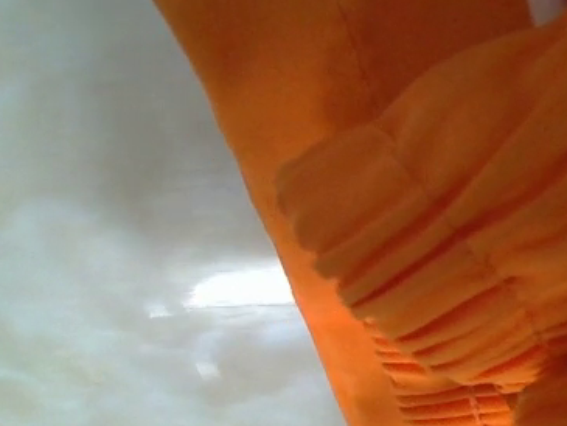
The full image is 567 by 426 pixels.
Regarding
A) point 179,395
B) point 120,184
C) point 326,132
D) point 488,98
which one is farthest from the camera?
point 179,395

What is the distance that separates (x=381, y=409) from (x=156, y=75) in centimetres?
6.6

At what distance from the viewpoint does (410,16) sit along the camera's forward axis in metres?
0.078

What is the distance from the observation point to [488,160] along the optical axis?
6.1 cm

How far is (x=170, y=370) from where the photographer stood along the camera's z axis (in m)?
0.129

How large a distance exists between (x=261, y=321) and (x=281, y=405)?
0.069ft

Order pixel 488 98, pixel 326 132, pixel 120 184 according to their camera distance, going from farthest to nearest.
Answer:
pixel 120 184, pixel 326 132, pixel 488 98

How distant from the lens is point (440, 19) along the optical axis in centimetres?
7.7

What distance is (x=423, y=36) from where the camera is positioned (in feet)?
0.258

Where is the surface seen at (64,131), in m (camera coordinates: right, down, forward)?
(-0.036, -0.014, 0.109)

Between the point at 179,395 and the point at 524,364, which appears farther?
the point at 179,395

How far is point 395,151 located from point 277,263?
4.4 cm

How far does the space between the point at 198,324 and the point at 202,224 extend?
23 mm

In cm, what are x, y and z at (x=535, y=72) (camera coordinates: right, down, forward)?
(2.5, -1.4, 5.9)

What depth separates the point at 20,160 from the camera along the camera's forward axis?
0.378 ft

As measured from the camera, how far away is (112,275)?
0.121 meters

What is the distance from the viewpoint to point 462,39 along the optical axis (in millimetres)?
77

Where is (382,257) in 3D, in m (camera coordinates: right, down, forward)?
(0.011, 0.005, 0.069)

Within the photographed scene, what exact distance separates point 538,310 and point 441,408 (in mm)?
33

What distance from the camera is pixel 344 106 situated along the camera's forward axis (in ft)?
0.282

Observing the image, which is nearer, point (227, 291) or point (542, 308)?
point (542, 308)

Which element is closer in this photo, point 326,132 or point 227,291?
point 326,132

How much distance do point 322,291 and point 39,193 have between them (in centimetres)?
5.6
